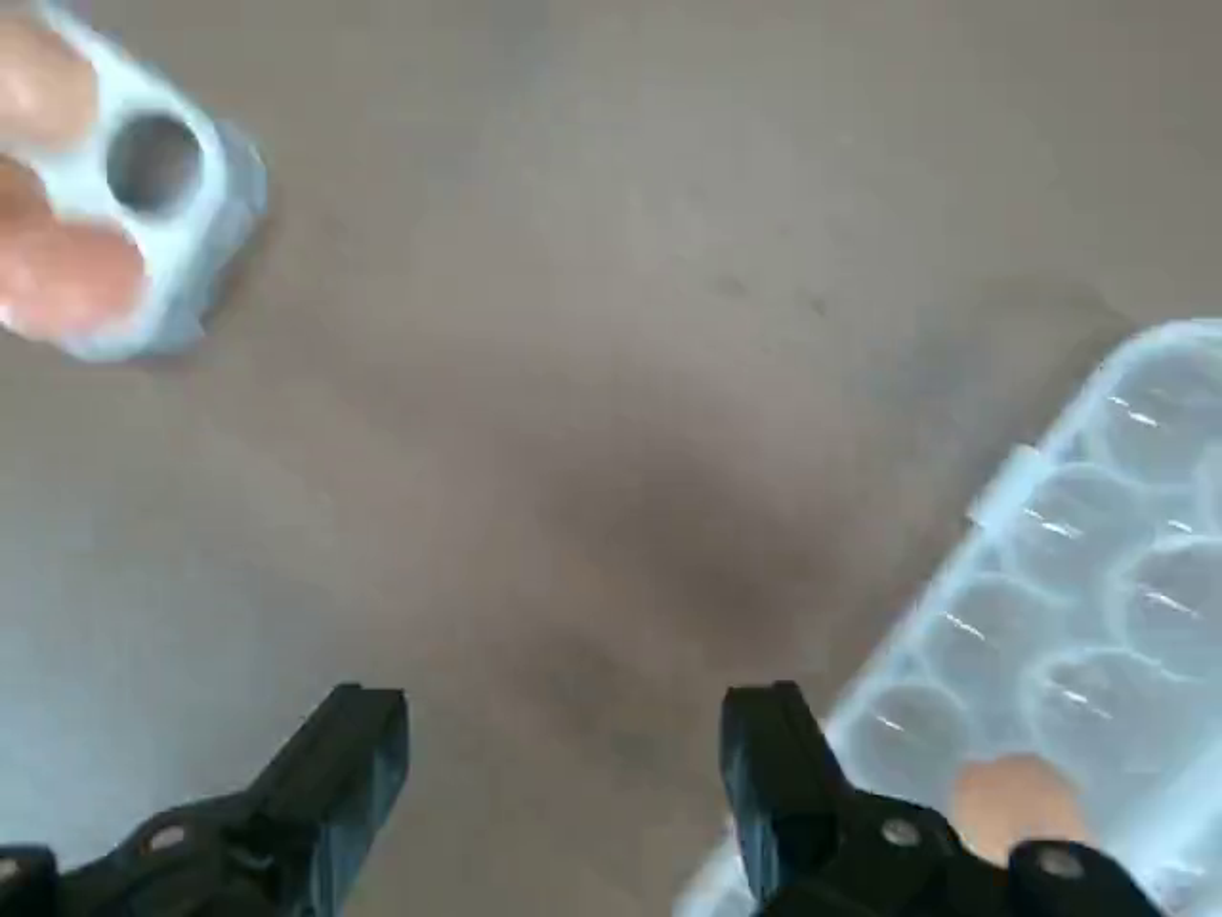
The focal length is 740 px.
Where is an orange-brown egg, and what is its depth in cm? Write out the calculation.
Location: (69, 276)
Opposite edges: (72, 222), (72, 333)
Size in pixels = 333 − 222 = 111 px
Real size ≈ 4.2 cm
Depth = focal length × real size / size in pixels = 740 × 4.2 / 111 = 28.0 cm
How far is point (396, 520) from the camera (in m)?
0.309
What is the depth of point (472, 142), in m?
0.282
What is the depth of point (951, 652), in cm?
26.9
